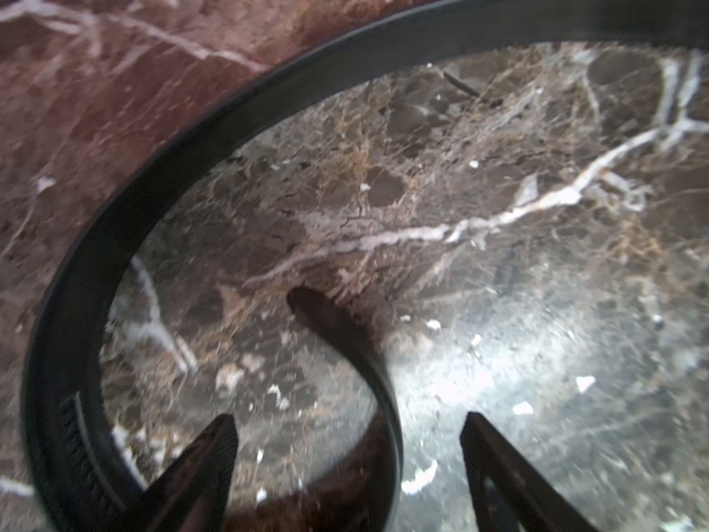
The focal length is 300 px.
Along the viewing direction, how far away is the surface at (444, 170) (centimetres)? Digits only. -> 12.5
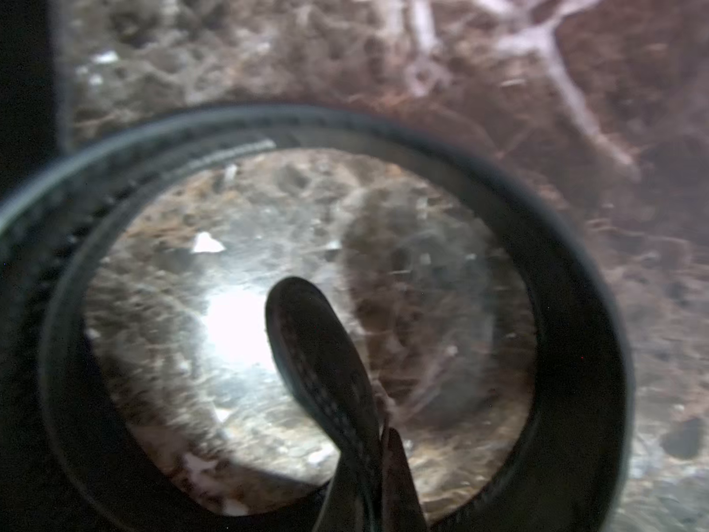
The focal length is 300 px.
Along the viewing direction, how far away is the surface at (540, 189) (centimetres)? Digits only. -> 8.2
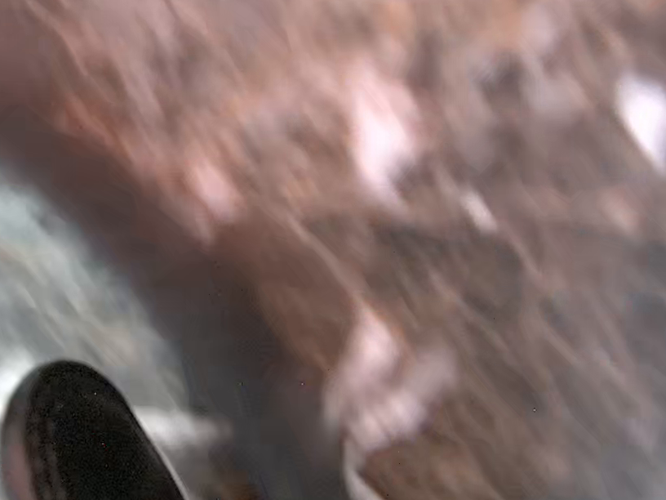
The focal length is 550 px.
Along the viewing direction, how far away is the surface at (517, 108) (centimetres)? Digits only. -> 8.3
